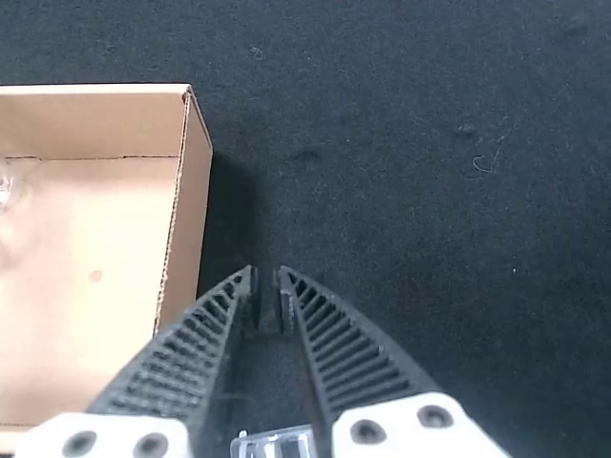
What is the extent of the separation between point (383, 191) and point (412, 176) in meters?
0.019

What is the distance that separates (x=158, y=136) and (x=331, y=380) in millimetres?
178

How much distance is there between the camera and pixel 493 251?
8.31 inches

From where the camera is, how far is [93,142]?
0.233 metres

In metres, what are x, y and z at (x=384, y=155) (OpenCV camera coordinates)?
(0.047, -0.038, 0.238)

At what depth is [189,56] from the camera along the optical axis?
10.91 inches

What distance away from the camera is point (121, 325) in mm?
204

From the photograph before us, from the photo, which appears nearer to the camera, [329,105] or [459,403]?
[459,403]

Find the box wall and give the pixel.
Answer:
[184,199]

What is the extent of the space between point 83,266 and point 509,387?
0.206 m

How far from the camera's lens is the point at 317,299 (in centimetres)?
11.8

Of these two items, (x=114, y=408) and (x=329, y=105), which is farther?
(x=329, y=105)

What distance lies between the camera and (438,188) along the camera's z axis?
0.227 m

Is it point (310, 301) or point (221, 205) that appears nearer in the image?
point (310, 301)

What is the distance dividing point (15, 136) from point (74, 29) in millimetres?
106

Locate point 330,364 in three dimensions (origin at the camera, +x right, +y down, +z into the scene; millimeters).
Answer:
(7, 31, 96)

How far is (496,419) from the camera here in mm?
180

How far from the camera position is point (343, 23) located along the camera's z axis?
282 millimetres
